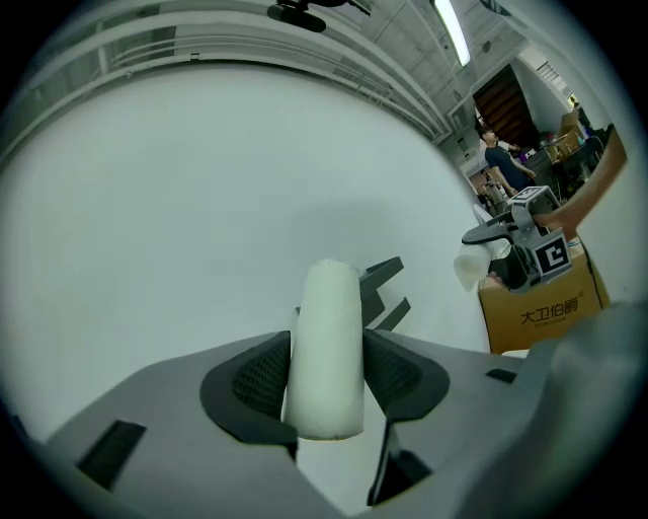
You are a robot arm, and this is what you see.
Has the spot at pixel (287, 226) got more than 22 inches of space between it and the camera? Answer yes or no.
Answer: no
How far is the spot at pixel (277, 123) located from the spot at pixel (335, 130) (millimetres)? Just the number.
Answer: 257
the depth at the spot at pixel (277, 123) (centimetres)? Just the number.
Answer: 39.7
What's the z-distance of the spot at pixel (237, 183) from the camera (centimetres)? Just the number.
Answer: 27.1
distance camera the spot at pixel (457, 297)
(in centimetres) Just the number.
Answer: 51.2
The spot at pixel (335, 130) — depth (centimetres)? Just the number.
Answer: 53.2
